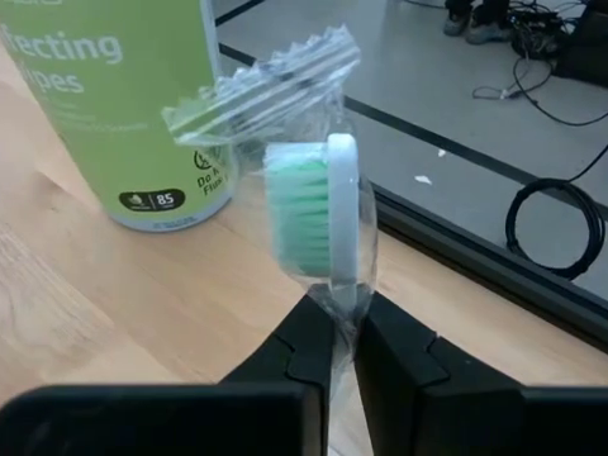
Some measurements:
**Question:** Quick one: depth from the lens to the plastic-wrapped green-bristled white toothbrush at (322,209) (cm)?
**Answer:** 7.9 centimeters

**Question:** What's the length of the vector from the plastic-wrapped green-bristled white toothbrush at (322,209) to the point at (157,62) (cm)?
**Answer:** 15.5 centimeters

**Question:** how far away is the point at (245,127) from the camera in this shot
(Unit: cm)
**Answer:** 9.7 centimeters

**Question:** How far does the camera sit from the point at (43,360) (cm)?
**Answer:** 23.0 centimeters

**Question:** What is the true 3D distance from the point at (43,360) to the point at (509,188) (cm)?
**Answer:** 151.2 centimeters

